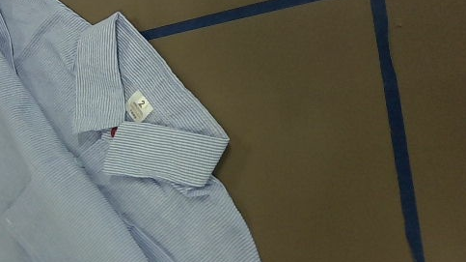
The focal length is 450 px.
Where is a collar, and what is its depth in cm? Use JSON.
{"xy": [177, 147], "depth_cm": 39.7}
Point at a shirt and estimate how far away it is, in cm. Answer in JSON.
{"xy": [57, 221], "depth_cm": 44.0}
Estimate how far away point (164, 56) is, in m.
0.411
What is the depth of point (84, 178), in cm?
42.4
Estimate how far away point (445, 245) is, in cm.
31.2
